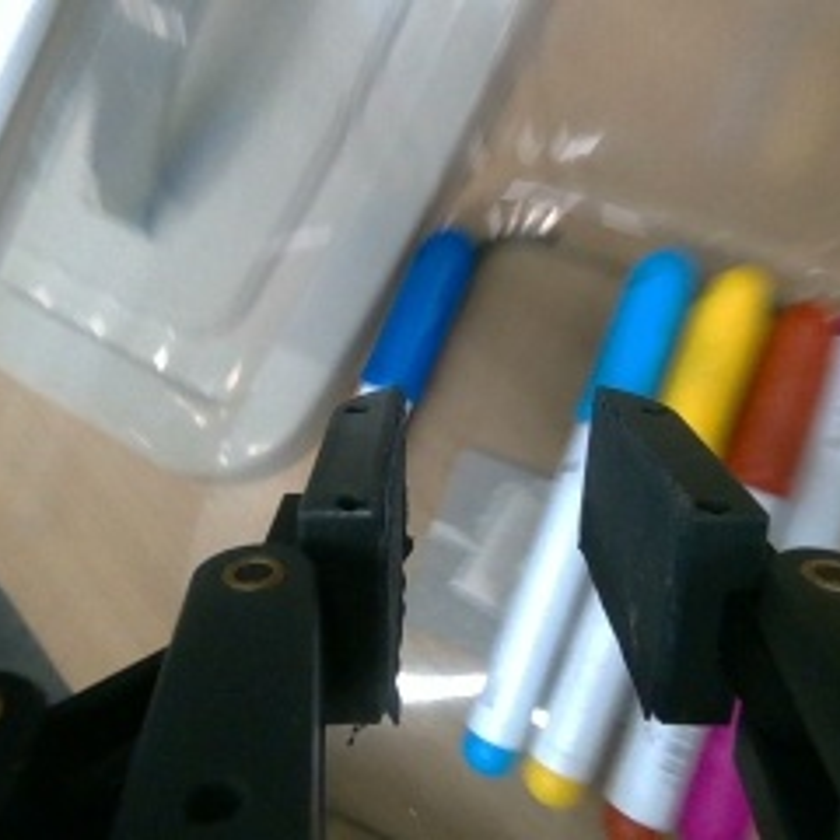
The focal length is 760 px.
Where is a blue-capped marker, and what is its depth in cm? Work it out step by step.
Position in the image: (442, 271)
Edge pixels: (393, 302), (450, 327)
Size in pixels = sqrt((450 - 393)^2 + (327 - 302)^2) = 62 px
Actual size: about 1.7 cm
Distance = focal length * actual size / size in pixels = 760 * 1.7 / 62 = 20.8 cm
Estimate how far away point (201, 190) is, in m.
0.229
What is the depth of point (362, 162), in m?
0.219
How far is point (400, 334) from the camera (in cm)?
20.3
